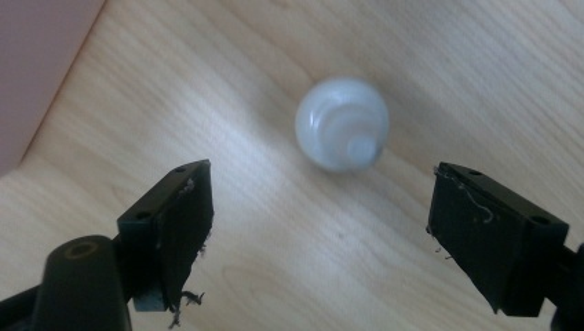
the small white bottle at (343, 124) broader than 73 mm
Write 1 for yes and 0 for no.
0
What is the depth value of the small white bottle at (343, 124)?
Roughly 14.5 cm.
